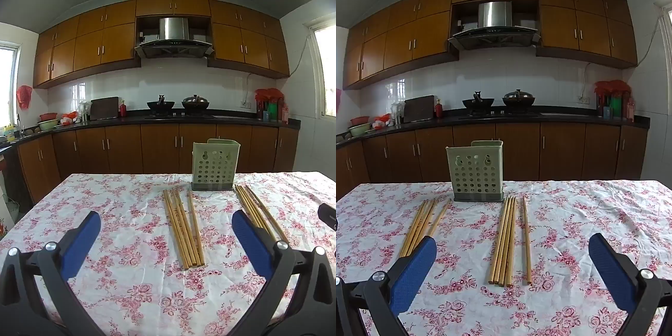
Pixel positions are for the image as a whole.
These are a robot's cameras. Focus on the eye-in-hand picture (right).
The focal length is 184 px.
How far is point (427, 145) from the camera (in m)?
1.521
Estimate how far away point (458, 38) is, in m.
1.266
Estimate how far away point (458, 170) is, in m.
0.426
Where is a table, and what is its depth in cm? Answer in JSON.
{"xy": [632, 228], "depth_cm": 32.4}
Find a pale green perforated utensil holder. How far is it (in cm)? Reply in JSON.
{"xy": [478, 175], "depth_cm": 43.1}
